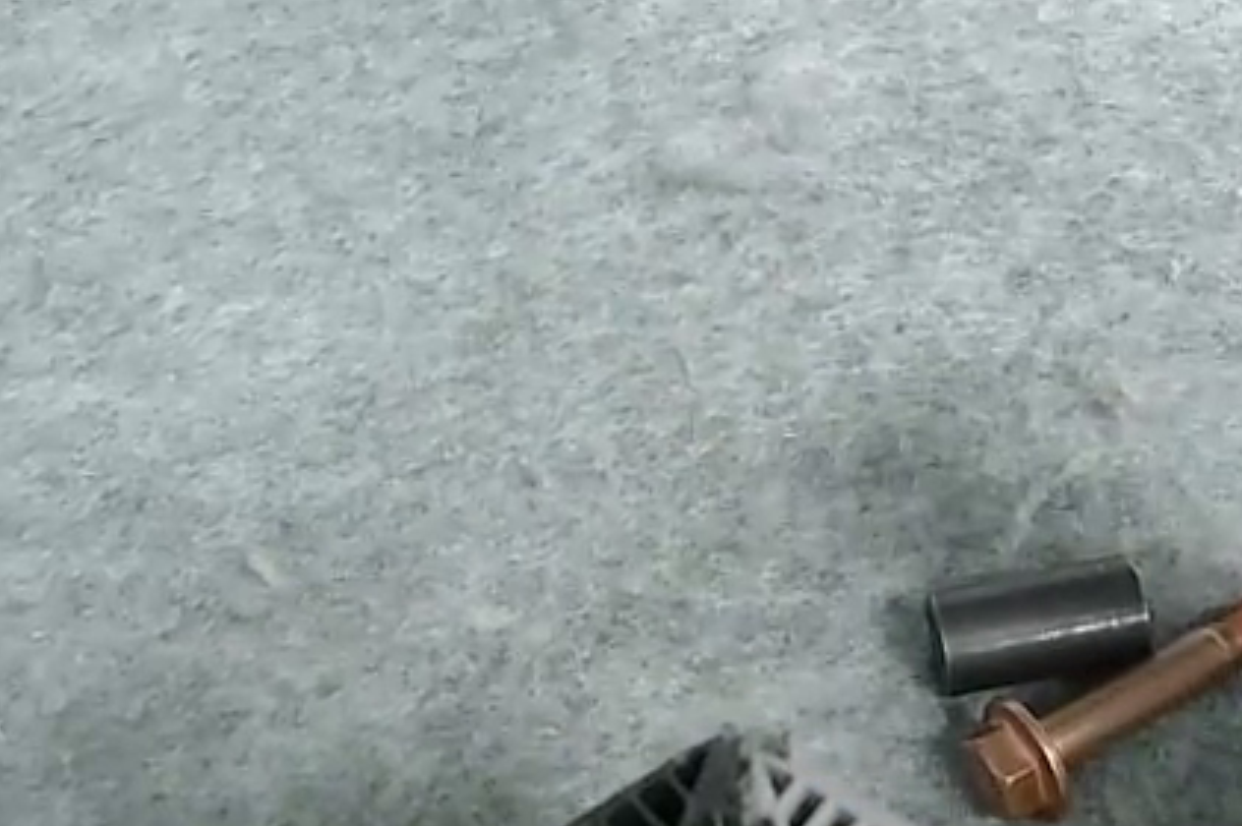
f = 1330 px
### Imagine arms parked at each side of the frame. Which arm, left or right, would need to stretch more to reach the bolt near (1157, 685)?
Left.

### Should a planner that only sees the right half of the picture be able to grasp the bolt near (1157, 685)?
Yes.

